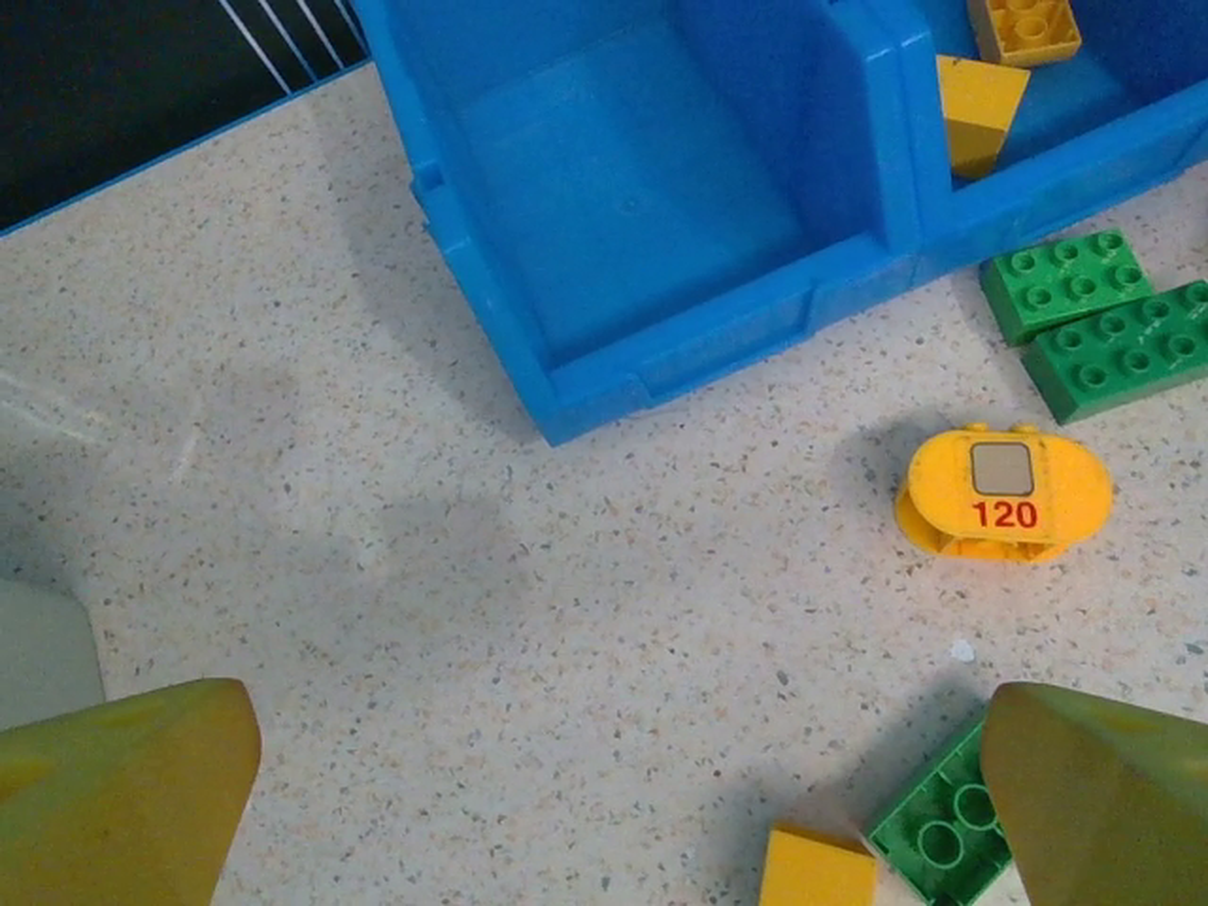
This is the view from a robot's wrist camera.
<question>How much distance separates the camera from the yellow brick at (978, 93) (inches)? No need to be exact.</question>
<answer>Looks like 12 inches.</answer>
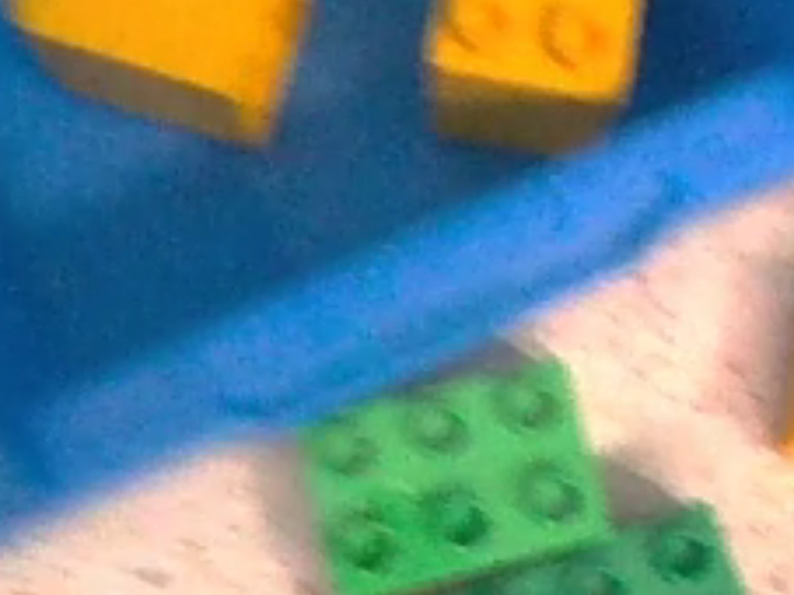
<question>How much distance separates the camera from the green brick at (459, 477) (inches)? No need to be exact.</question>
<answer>Looks like 9 inches.</answer>
